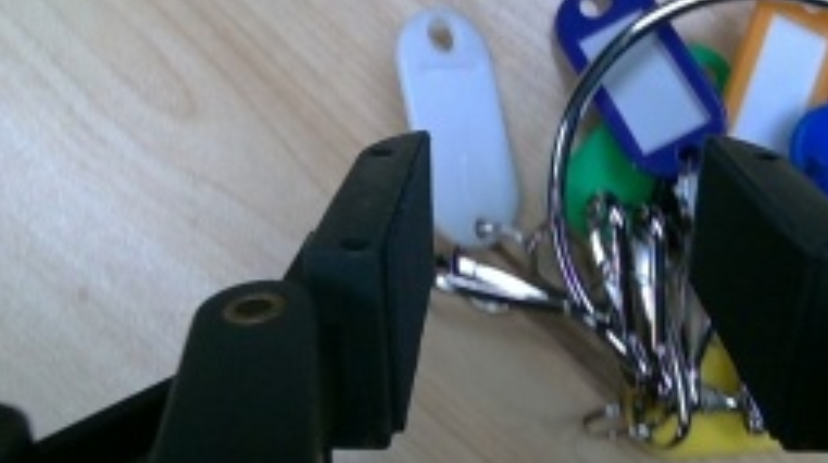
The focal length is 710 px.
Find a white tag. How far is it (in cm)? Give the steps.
Position in the image: (444, 53)
Edge pixels: (431, 9), (484, 245)
Size in pixels = sqrt((484 - 431)^2 + (245 - 9)^2) = 242 px
Actual size: about 4.8 cm
Distance = focal length * actual size / size in pixels = 710 * 4.8 / 242 = 14.1 cm
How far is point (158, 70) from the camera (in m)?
0.142
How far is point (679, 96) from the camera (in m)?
0.137
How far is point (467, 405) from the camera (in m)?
0.142
